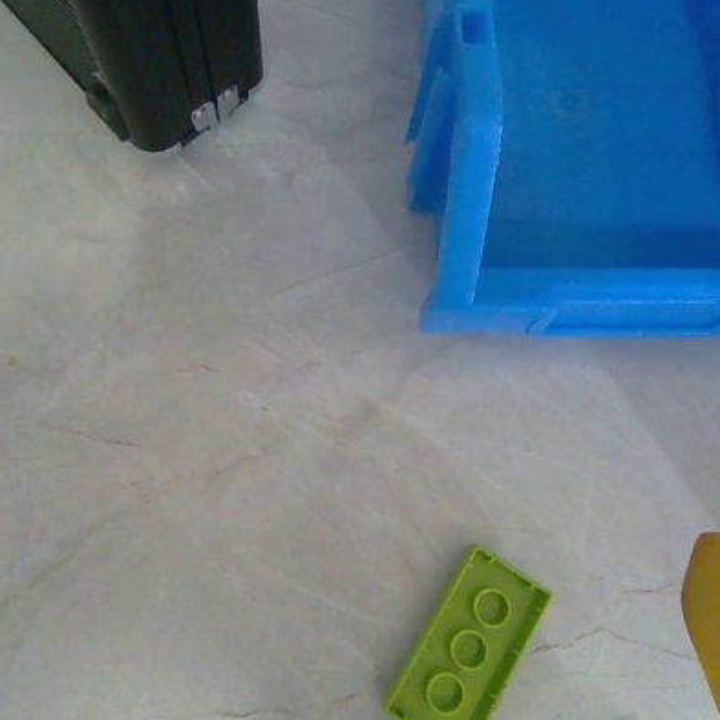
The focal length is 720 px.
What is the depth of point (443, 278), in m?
0.23
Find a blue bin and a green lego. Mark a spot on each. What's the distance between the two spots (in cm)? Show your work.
Blue bin: at (664, 119), depth: about 32.0 cm
Green lego: at (448, 689), depth: about 24.5 cm
Gap in the image plane: about 24.2 cm
Depth gap = 32.0 - 24.5 = 7.5 cm
Total distance = sqrt(gap in the image plane^2 + depth gap^2) = sqrt(24.2^2 + 7.5^2) = 25.3 cm
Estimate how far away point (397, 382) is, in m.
0.28
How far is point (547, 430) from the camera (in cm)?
27.9
